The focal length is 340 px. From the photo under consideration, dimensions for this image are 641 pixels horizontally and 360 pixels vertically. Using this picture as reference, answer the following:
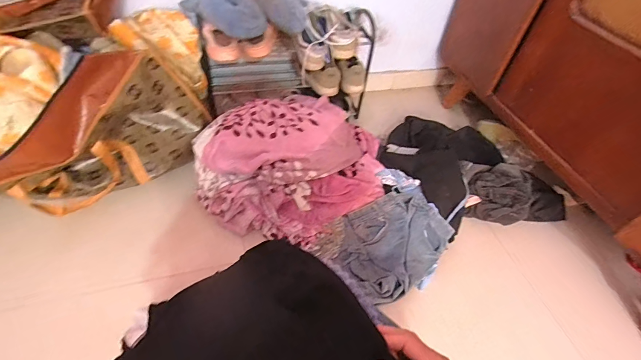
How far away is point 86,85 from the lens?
2.669 feet

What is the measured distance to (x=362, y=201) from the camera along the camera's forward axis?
1.022 m

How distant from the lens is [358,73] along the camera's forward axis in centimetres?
123.0

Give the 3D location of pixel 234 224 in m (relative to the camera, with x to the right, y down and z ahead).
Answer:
(-0.256, 0.133, 1.003)

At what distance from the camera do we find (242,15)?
3.103 ft

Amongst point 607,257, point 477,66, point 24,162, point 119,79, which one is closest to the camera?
point 24,162

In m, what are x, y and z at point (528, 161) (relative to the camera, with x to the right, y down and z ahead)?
(0.812, -0.072, 1.312)

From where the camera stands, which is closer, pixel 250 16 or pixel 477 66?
pixel 250 16

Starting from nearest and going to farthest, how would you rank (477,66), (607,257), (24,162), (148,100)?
(24,162), (148,100), (607,257), (477,66)

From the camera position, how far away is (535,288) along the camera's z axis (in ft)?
3.335

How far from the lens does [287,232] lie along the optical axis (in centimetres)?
102.2

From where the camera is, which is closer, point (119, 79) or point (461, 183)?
point (119, 79)

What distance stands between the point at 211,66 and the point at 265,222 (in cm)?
71.2

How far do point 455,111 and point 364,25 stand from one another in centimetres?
61.5

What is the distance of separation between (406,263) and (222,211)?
548 millimetres

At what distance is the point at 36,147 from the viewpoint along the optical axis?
761 millimetres

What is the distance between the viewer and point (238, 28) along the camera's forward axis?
932mm

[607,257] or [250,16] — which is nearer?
[250,16]

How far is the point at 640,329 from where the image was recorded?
0.957 m

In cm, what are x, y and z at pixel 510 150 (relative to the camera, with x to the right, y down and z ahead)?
(76.5, -11.8, 135.9)

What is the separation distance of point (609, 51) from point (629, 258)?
64.1 cm

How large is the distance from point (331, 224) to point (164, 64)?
717 millimetres

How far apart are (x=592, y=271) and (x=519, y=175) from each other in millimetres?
360
